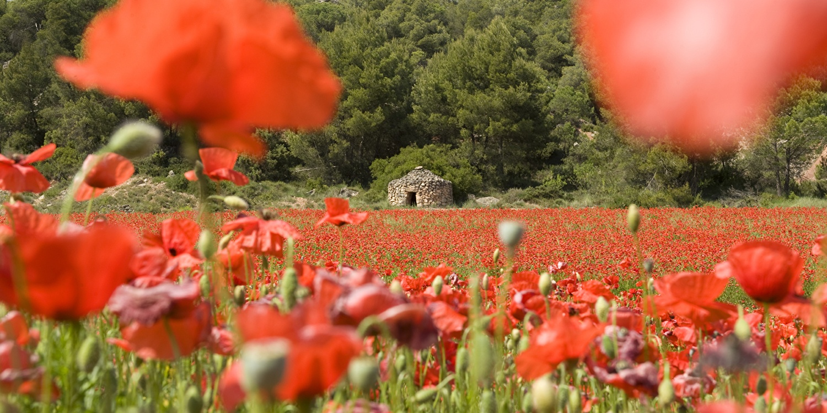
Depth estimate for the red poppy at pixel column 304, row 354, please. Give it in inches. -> 16.5 in
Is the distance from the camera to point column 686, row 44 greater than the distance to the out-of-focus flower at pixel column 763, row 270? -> nope
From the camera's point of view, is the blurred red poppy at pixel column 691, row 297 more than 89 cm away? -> nope
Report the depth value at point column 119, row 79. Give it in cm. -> 46.7 cm
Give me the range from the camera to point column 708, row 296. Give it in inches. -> 26.4 in
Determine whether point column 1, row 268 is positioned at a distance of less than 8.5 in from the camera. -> nope
